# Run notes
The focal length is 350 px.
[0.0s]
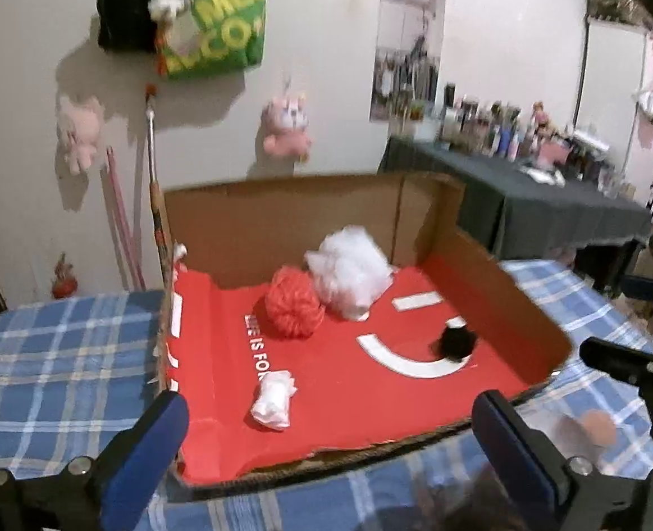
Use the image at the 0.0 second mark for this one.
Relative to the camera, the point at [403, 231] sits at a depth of 45.7 centimetres.
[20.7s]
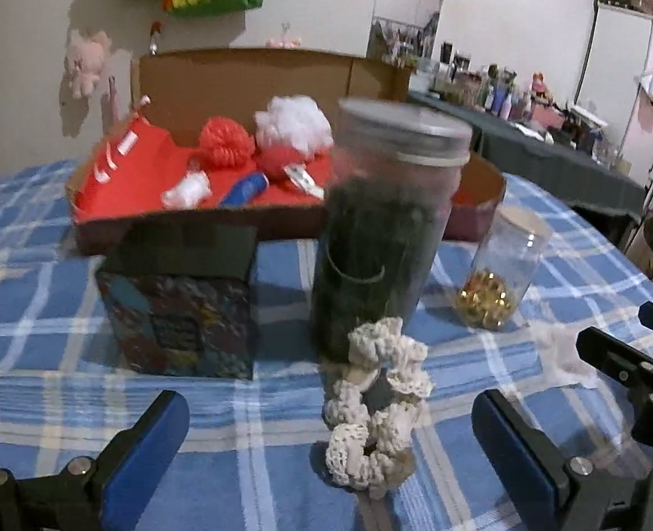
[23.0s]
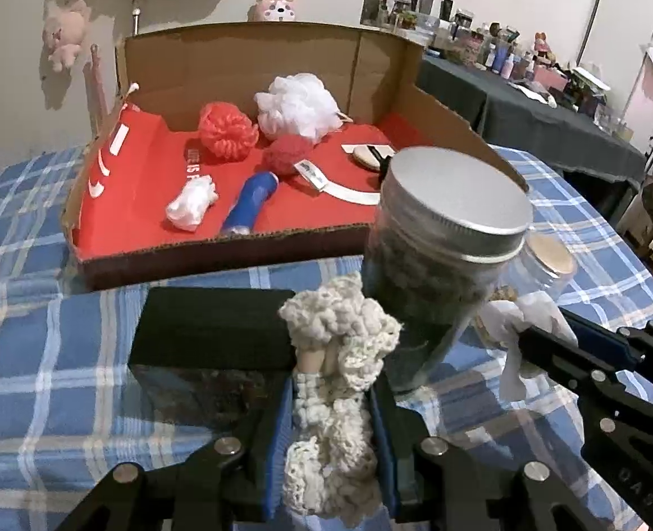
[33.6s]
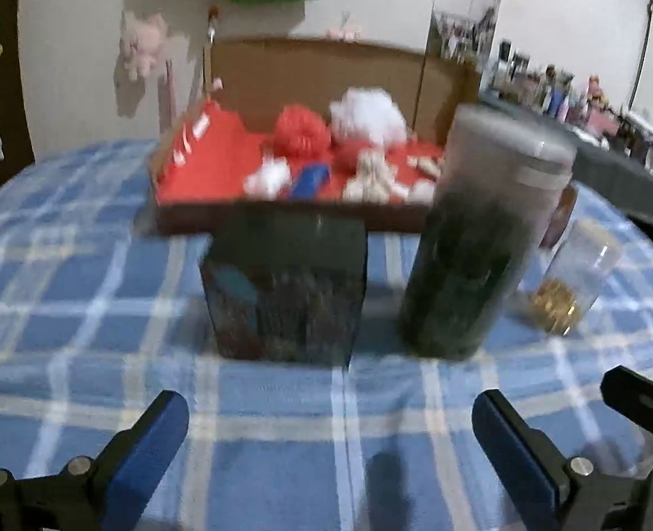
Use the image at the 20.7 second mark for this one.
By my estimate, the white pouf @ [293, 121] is 38.4 centimetres from the camera.
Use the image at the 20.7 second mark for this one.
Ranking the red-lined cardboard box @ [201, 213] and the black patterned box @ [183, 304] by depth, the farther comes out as the red-lined cardboard box.
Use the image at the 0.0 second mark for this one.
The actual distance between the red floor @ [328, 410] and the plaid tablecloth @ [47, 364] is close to 32.1 centimetres.
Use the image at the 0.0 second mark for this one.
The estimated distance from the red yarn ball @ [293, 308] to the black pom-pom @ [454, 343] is 16.9 centimetres.
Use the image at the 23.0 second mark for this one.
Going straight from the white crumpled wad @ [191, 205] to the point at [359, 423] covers 21.5 centimetres.
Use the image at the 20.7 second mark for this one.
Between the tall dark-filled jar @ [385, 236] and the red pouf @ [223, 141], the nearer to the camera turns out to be the tall dark-filled jar.
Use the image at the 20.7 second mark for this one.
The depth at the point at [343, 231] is 14.4 centimetres.
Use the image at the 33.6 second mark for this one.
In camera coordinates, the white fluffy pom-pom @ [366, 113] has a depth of 38.0 centimetres.
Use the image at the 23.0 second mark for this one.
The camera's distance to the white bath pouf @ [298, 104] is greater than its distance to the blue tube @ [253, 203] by 8.0 centimetres.
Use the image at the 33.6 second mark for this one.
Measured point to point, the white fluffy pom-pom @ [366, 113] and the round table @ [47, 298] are 37.1 centimetres apart.
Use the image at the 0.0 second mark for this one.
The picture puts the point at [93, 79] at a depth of 87.9 centimetres.
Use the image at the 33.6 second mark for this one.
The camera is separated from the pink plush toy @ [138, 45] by 92.4 centimetres.
